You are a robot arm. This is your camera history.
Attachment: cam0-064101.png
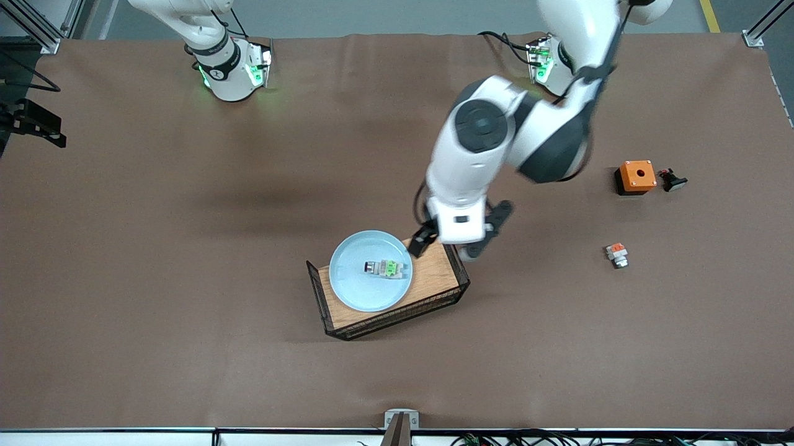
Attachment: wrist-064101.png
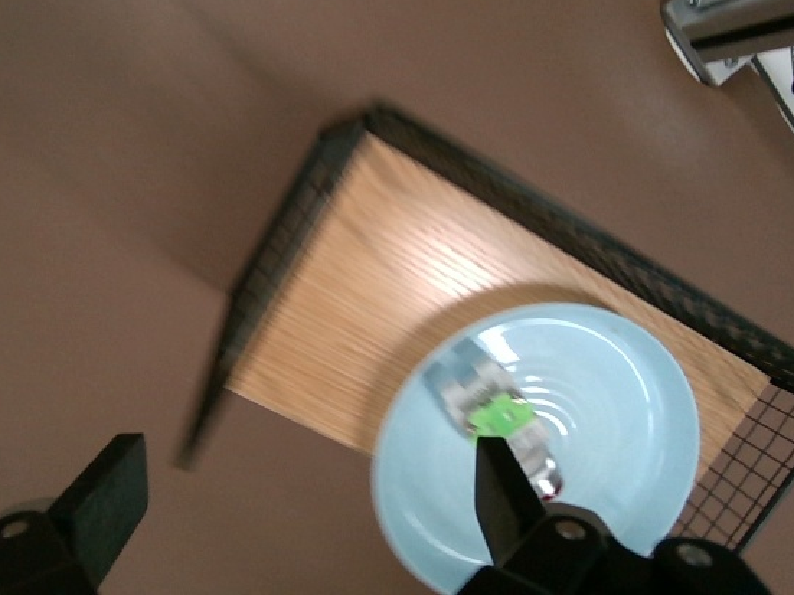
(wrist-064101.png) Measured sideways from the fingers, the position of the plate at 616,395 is 17 cm to the right.
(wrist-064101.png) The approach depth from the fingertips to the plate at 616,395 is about 15 cm.
